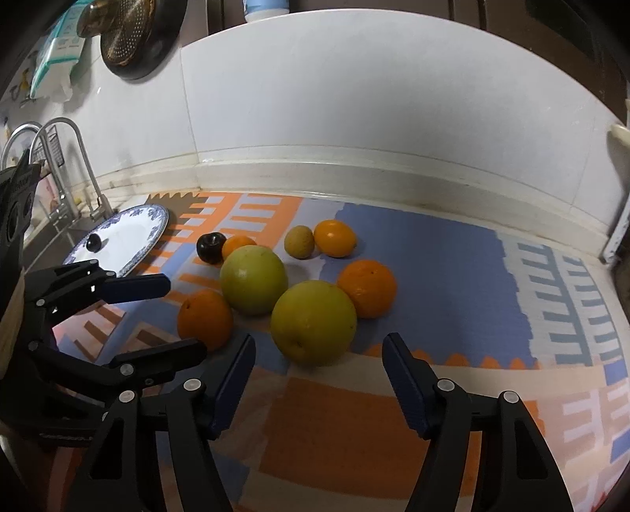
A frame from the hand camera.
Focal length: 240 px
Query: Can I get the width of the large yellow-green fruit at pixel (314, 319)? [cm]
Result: 4.7 cm
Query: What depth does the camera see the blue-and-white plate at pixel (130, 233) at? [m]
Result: 0.266 m
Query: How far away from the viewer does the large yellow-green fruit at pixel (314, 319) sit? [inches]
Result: 4.7 in
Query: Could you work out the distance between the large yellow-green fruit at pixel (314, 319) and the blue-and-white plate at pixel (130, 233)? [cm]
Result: 31.3 cm
